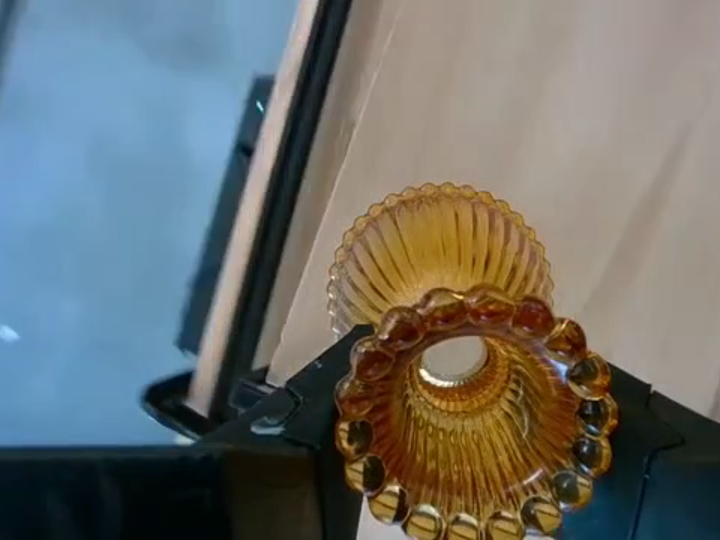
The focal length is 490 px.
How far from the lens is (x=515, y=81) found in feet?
0.75

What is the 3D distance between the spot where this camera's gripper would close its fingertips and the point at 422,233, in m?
0.03

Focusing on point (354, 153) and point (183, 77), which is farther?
point (183, 77)

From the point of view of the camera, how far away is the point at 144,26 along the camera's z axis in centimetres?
139.3

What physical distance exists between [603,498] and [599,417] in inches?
0.46

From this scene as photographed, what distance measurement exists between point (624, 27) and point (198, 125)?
1.26 meters

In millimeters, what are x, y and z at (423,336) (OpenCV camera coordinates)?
(10, 10, 75)

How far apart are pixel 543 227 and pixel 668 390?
0.301 feet

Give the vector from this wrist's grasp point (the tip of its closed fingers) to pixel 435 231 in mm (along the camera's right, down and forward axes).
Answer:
(-2, -29, 13)

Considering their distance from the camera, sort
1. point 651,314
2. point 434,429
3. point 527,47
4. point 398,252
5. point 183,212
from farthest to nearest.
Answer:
1. point 183,212
2. point 527,47
3. point 651,314
4. point 398,252
5. point 434,429

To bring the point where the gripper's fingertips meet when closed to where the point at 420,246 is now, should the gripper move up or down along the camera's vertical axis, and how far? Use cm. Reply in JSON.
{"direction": "up", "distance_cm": 2.6}

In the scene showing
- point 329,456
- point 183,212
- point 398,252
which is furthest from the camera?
point 183,212

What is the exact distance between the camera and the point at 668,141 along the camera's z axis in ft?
0.69

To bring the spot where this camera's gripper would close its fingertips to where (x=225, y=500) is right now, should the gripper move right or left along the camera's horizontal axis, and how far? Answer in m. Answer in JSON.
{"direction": "left", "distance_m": 0.031}

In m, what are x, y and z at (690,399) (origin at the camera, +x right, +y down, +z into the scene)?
(0.147, 0.058, 0.200)

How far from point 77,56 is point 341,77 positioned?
1353mm

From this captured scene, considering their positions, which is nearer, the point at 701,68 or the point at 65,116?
the point at 701,68

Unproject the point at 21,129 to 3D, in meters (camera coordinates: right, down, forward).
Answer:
(-0.931, -0.388, 1.440)

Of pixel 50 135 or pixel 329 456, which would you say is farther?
pixel 50 135

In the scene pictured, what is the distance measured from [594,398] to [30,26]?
183.5 cm

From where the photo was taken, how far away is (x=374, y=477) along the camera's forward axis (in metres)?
0.07

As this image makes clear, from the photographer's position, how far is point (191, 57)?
1.35 m

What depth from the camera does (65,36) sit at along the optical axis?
144.0cm

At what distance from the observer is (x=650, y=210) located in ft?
0.69

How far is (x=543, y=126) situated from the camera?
22.3cm

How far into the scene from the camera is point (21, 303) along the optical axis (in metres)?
1.40

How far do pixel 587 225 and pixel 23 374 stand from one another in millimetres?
1554
